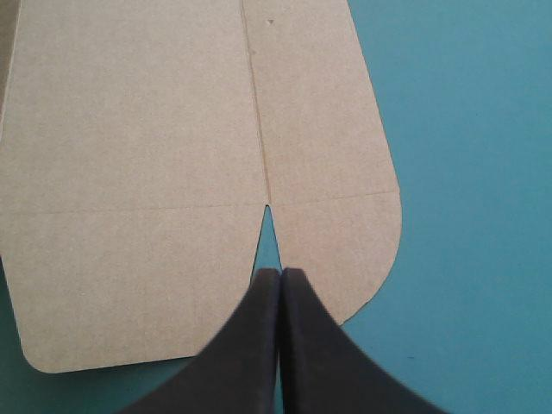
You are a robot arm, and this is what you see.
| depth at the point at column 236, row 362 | 7.4 cm. |
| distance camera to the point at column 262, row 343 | 8.1 cm. |
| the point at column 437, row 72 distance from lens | 34.6 cm. |
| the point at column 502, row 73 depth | 34.7 cm. |
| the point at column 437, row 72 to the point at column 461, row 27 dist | 5.6 cm. |
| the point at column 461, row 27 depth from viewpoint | 36.7 cm. |
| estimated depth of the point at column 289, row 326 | 9.0 cm. |
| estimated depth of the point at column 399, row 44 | 35.7 cm. |
